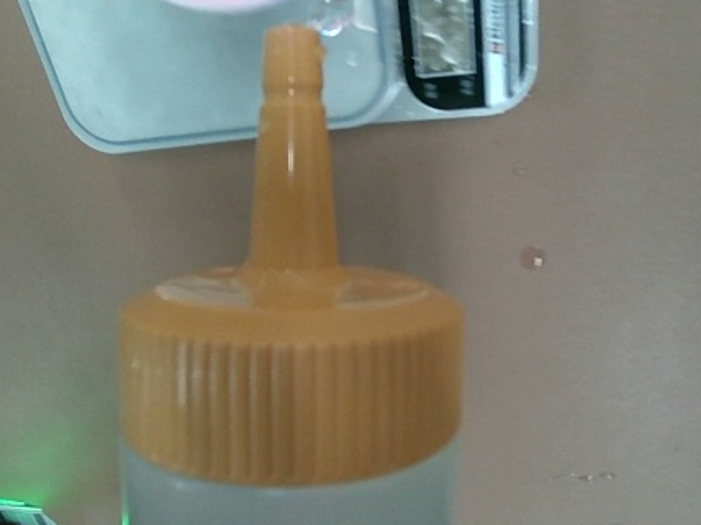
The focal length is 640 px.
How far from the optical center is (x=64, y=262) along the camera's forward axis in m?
0.367

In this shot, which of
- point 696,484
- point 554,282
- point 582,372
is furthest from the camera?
point 696,484

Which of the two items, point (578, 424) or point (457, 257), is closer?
point (457, 257)

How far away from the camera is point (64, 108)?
0.273 meters

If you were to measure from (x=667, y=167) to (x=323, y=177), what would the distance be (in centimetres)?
15.1

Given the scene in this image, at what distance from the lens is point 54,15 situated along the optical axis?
25.3 cm

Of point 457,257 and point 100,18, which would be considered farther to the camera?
point 457,257

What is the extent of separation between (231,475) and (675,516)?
0.365 m

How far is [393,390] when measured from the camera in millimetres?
295

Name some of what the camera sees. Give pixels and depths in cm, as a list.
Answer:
- orange cap [292,376]: 10.9 cm
- sauce bottle [292,524]: 10.4 cm

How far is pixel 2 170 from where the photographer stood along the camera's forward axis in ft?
1.127

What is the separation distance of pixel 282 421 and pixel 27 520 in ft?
1.697

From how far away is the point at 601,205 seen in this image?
287mm

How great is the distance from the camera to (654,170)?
274 millimetres

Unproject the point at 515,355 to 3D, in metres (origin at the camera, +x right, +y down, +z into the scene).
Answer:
(0.088, 0.050, 0.339)

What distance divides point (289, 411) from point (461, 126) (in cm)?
20.3

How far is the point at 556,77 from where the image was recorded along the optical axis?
263mm

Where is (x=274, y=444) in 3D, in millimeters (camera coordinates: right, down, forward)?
(-13, 30, 106)
